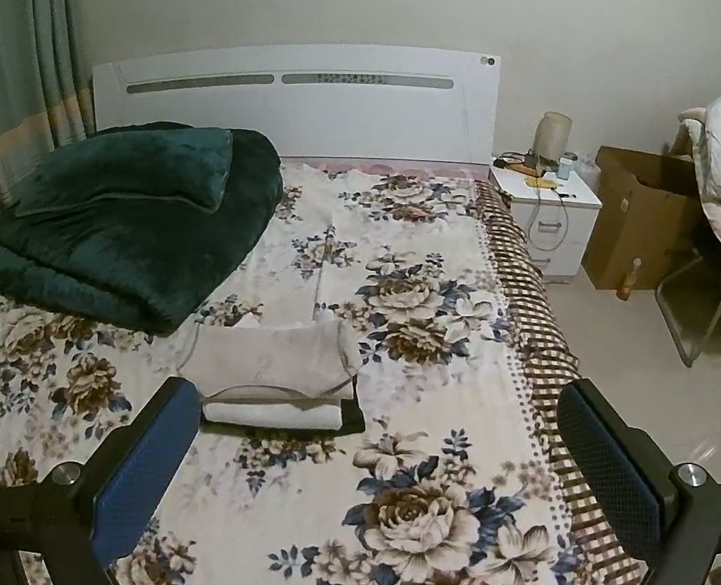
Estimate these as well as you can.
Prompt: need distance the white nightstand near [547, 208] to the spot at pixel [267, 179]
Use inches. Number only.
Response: 41.1

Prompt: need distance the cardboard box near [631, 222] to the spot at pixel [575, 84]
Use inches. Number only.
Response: 24.8

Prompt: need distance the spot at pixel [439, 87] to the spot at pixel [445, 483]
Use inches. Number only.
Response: 54.6

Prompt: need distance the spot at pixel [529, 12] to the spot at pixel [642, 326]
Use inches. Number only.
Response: 55.8

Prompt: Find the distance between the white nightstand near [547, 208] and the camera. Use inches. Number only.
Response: 60.4

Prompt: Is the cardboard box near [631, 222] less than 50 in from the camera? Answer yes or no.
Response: No

